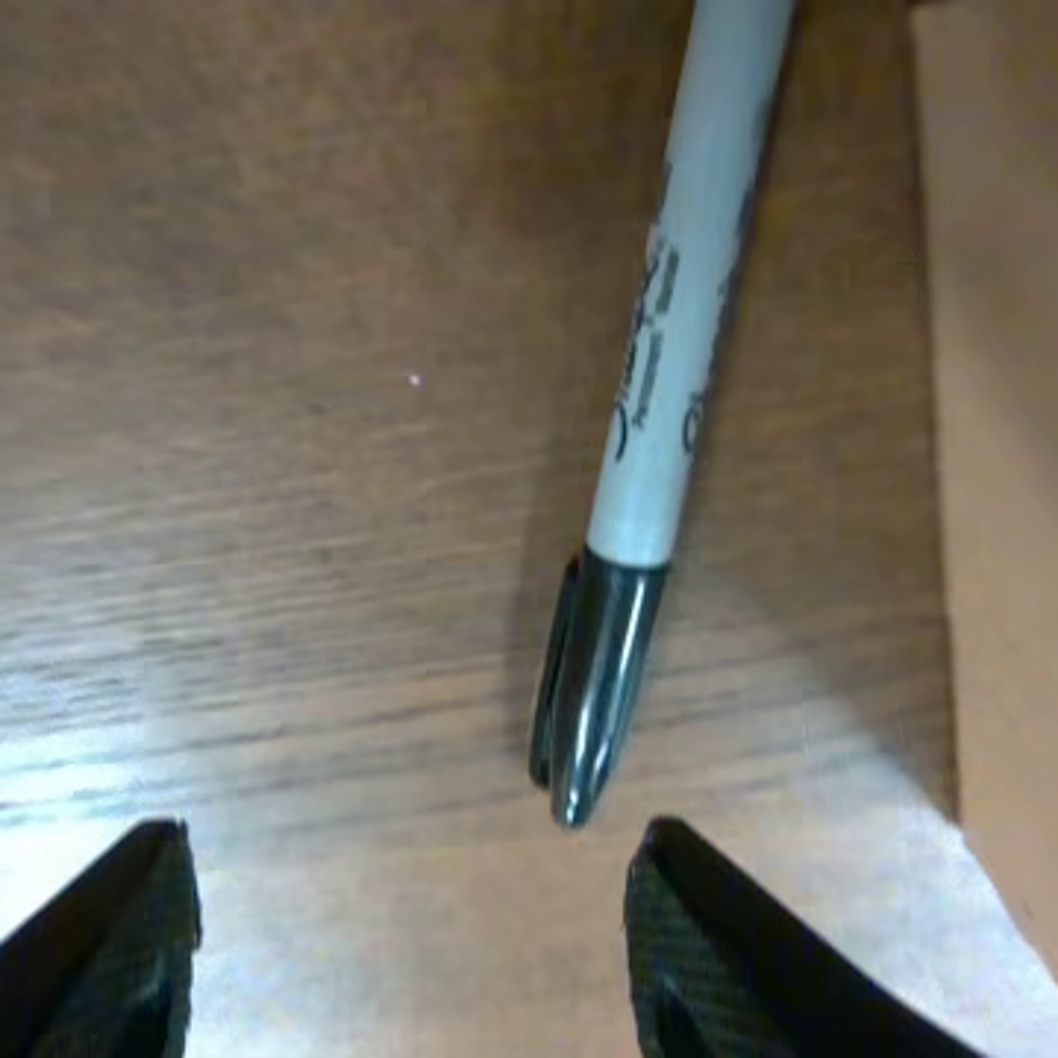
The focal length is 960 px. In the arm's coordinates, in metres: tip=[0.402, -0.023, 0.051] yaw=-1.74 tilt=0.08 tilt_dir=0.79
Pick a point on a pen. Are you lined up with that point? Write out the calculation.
Pen: pixel (592, 656)
Where the gripper would land: (450, 590)
Error right in the picture ≈ 0.023 m
Error up in the picture ≈ -0.007 m
Picture right, in the arm's axes = (cos(yaw), sin(yaw)) = (cos(-1.74), sin(-1.74)) = (-0.168, -0.986)
Picture up, in the arm's axes = (-sin(yaw), cos(yaw)) = (0.986, -0.168)
Move = error right · picture right + error up · picture up = 0.023 · (-0.168, -0.986) + (-0.007) · (0.986, -0.168) = (-0.011, -0.022) m
New position = tip + move = (0.402, -0.023) + (-0.011, -0.022) = (0.391, -0.045) m
Distance to move = √((-0.011)² + (-0.022)²) = 0.025 m
Lined up (within 0.02 m)? 0.025 ≥ 0.02, so no
